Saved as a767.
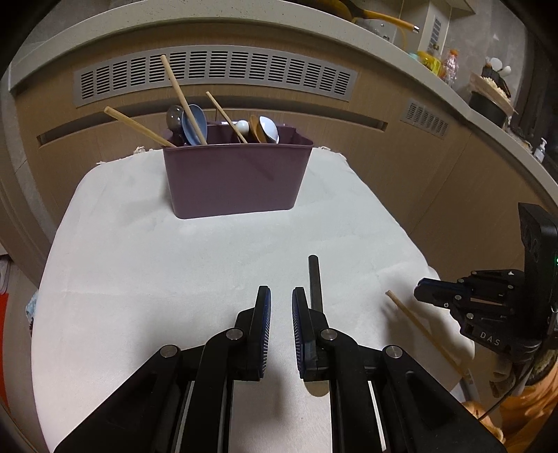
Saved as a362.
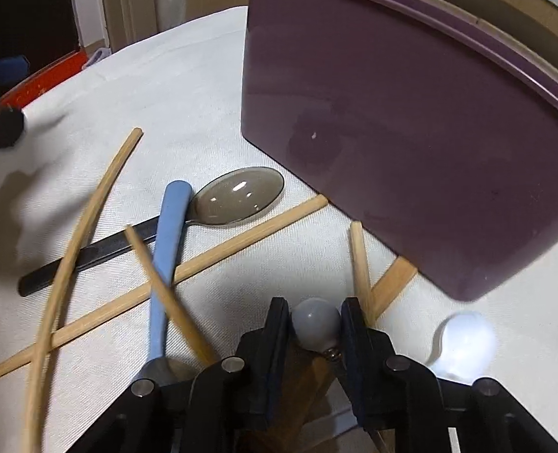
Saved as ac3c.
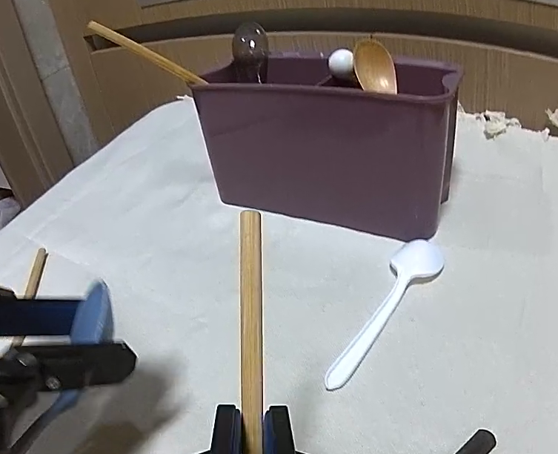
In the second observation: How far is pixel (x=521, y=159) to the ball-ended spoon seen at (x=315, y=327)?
3.7 inches.
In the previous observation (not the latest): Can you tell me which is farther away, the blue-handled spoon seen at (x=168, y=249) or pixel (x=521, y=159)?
The blue-handled spoon seen at (x=168, y=249).
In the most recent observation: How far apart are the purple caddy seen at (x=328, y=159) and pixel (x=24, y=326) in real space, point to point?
8.3 inches.
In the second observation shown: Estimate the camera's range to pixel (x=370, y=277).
5.5 inches.
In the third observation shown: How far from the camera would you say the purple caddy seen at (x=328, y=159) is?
12.0 inches.
